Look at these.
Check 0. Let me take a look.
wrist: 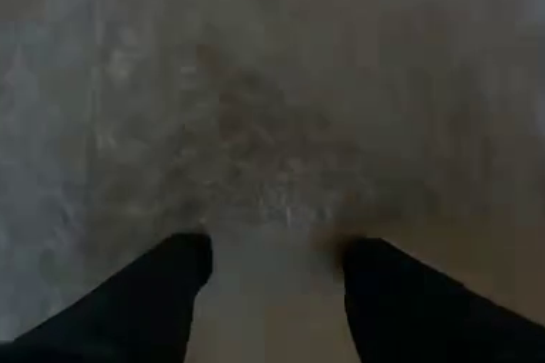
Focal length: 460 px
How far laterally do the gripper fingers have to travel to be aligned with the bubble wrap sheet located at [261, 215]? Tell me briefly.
Best guess: 2 mm to the left.
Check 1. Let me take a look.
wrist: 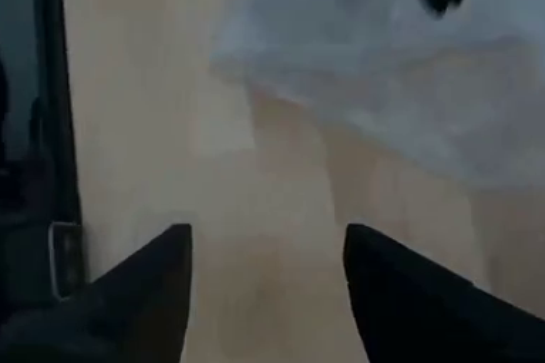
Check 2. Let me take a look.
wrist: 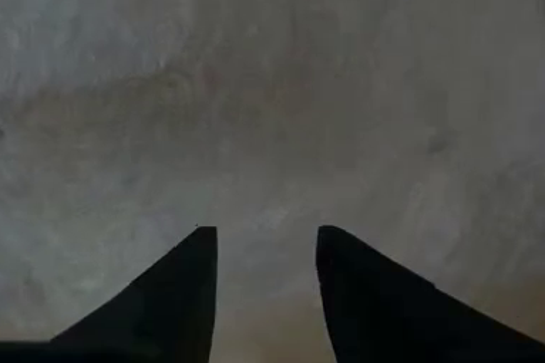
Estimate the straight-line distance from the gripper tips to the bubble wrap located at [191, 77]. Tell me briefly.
I'd put it at 51 mm.
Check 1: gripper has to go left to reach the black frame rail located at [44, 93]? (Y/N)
Y.
